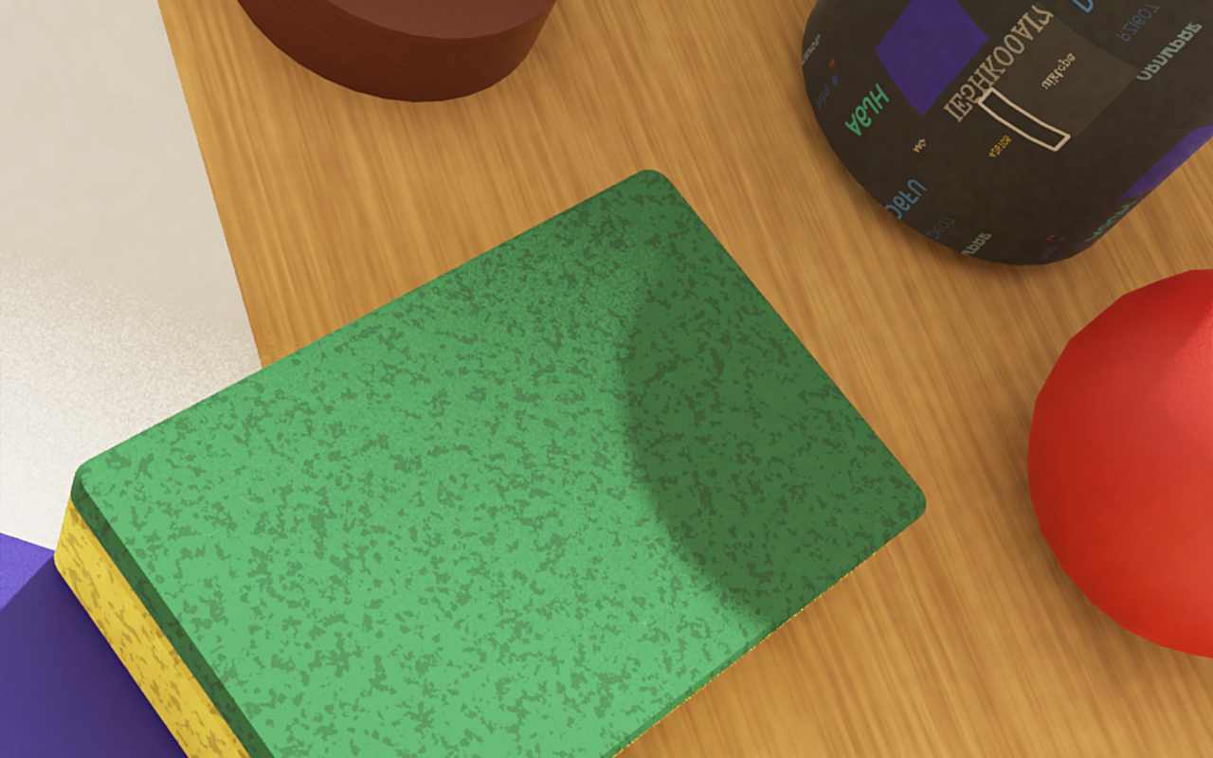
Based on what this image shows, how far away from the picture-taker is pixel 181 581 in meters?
0.23

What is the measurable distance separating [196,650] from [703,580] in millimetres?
76

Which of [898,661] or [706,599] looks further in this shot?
[898,661]

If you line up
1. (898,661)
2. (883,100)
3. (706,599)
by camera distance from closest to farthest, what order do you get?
1. (706,599)
2. (898,661)
3. (883,100)

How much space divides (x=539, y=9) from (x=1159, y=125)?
0.371 ft

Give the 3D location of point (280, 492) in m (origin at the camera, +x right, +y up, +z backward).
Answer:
(-0.045, -0.016, -0.241)

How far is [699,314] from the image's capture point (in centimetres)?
28.2

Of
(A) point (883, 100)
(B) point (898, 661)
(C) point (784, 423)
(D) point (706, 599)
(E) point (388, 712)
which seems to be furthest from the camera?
(A) point (883, 100)

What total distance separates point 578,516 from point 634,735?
0.03 meters

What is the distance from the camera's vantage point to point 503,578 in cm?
24.7

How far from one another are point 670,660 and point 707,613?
0.01 metres

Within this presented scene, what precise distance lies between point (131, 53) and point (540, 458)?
0.11m

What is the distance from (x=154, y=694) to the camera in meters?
0.25

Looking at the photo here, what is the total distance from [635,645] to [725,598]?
17 millimetres

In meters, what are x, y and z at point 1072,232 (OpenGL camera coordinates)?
(0.091, 0.029, -0.340)

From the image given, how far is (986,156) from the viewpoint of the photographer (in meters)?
0.32

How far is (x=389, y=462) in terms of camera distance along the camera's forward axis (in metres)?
0.25

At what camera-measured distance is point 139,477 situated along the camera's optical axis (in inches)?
9.25

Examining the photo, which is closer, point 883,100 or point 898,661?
point 898,661

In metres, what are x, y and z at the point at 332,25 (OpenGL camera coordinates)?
(-0.048, 0.062, -0.304)

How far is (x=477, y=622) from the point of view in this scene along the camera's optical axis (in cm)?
24.3

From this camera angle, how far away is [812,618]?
0.30 metres

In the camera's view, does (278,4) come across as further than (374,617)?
Yes
